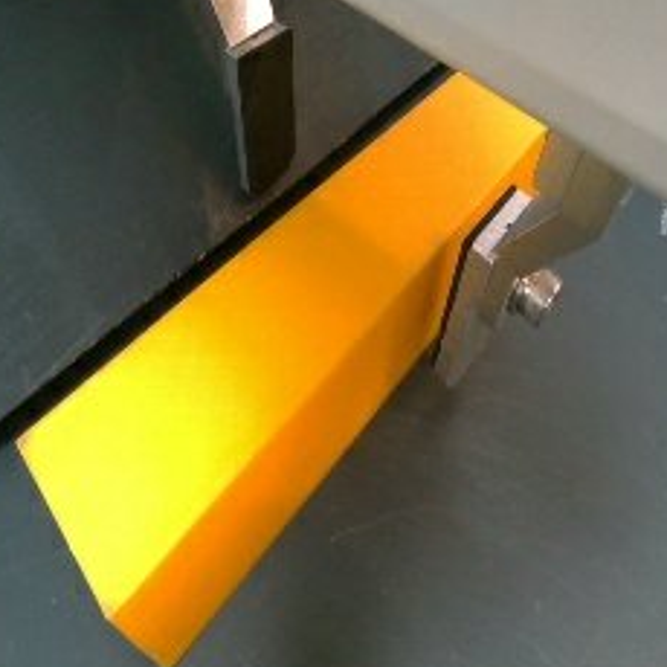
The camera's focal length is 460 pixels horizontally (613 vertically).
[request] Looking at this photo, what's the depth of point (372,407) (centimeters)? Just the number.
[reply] 13.5
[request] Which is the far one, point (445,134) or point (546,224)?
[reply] point (445,134)
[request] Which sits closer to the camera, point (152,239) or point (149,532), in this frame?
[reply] point (149,532)
